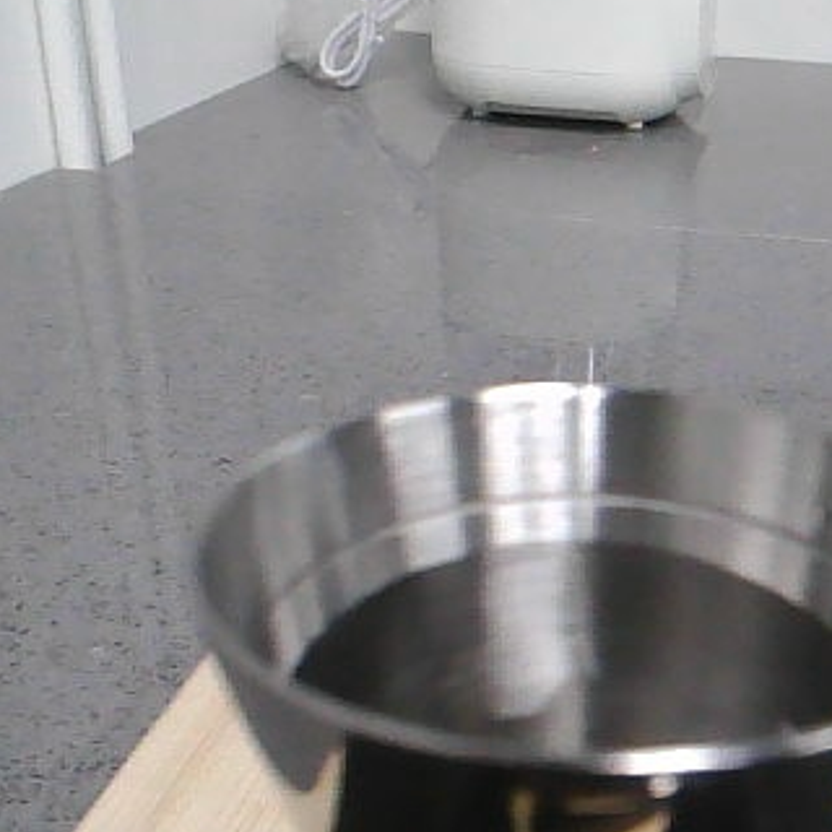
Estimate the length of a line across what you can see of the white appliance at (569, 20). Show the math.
Physical size ≈ 20.5 cm
Edges: (435, 20), (713, 20)
Apparent size = 713 - 435 = 278 px
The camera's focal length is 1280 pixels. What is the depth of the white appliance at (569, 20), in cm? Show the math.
Depth = focal length · physical size / apparent size = 1280 · 20.5 / 278 = 94.4 cm
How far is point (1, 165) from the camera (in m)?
0.74
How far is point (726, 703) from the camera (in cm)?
9.1
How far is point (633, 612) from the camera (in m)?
0.09
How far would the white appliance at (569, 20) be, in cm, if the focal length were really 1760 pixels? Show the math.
Depth = focal length · physical size / apparent size = 1760 · 20.5 / 278 = 129.8 cm
